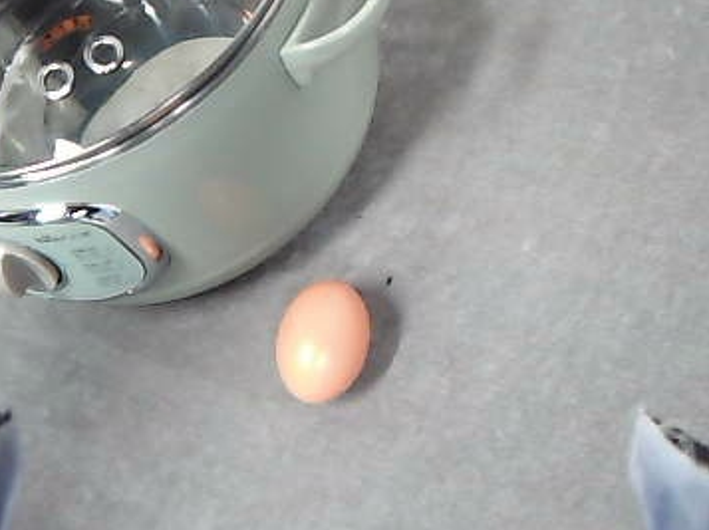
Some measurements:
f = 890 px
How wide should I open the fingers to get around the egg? approx. 45 millimetres
